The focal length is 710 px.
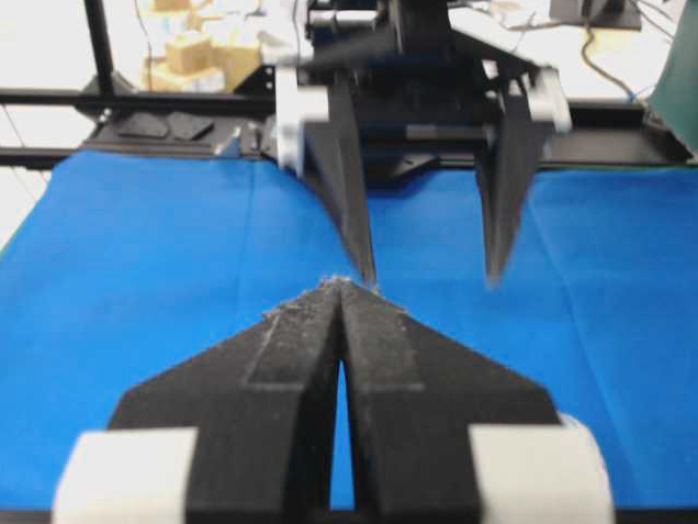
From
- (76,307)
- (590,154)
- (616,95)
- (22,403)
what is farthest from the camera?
(616,95)

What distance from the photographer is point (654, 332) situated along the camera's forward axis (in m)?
0.582

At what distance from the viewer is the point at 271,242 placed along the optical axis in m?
0.672

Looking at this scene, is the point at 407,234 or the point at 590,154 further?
the point at 590,154

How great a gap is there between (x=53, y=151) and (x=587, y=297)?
1.994ft

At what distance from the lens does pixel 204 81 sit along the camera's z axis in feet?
7.632

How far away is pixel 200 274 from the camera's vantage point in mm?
627

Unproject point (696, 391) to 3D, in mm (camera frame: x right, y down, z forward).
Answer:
(257, 96, 527)

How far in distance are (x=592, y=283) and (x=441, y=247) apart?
13.8 cm

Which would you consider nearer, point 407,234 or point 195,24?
point 407,234

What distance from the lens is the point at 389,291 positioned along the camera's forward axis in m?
0.616

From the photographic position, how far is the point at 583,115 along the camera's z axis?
3.084ft

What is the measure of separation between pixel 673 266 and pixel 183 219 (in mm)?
466

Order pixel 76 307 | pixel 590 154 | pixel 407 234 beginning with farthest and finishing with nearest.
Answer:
pixel 590 154
pixel 407 234
pixel 76 307

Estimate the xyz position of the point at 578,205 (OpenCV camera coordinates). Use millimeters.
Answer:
(239, -58, 744)

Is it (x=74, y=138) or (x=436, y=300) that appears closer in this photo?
(x=436, y=300)

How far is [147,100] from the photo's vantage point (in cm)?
92.1

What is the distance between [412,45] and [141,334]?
36.2 centimetres

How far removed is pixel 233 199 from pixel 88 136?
0.240m

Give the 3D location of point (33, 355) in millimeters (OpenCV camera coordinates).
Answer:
(-238, 71, 536)

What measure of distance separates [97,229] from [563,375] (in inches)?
17.47

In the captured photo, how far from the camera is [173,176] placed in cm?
77.0

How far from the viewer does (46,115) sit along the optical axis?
925mm
